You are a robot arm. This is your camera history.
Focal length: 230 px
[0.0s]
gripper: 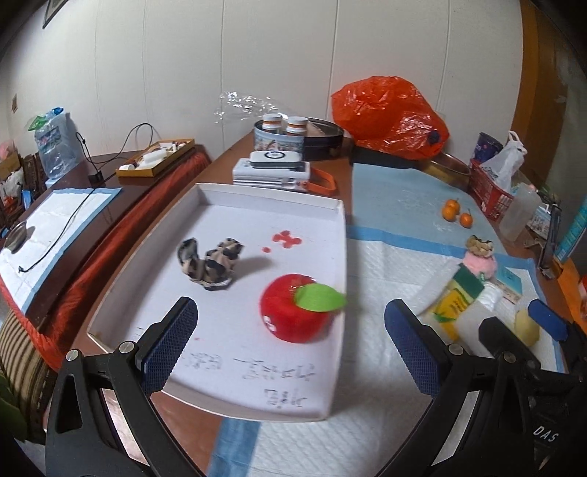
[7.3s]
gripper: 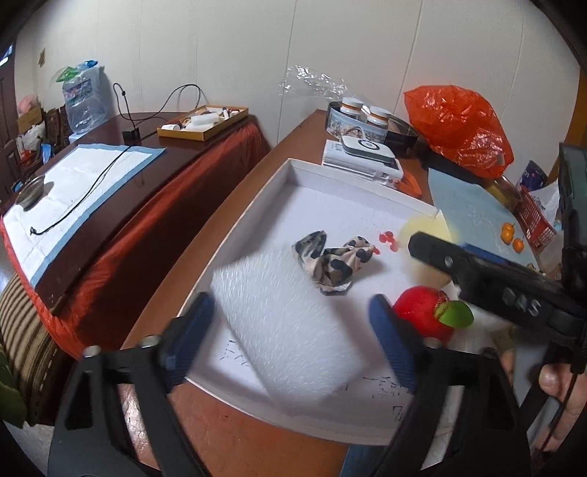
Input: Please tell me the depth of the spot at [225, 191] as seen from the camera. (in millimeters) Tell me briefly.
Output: Roughly 652 millimetres.
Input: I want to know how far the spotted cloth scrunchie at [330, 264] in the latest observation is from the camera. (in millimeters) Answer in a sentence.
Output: It's roughly 211 millimetres from the lens.
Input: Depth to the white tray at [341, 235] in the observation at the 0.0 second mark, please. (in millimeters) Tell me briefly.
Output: Approximately 292 millimetres.
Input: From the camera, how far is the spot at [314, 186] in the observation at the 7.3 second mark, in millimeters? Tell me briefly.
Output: 336 millimetres or so.
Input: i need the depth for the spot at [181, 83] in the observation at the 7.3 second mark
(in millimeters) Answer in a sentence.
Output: It's about 721 millimetres away.
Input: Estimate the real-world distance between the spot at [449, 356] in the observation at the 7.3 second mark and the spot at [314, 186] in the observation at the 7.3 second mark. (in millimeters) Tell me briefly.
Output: About 303 millimetres.
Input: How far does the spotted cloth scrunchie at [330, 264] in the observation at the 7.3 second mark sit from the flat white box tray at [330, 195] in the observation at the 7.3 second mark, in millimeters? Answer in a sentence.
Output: It comes to 156 millimetres.
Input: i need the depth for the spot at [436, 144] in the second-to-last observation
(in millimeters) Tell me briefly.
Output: 451 millimetres or so.
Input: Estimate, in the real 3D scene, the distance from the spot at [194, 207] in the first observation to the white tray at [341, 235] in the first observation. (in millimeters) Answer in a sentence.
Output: It's about 249 millimetres.
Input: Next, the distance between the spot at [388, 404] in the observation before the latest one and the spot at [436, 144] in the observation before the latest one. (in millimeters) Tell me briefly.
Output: ~567 millimetres
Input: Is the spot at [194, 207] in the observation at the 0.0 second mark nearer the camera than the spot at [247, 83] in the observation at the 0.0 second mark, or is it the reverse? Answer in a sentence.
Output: It's the spot at [194, 207] in the observation at the 0.0 second mark.
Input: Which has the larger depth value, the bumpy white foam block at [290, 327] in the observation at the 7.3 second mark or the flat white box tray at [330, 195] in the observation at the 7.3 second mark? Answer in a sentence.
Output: The flat white box tray is further away.
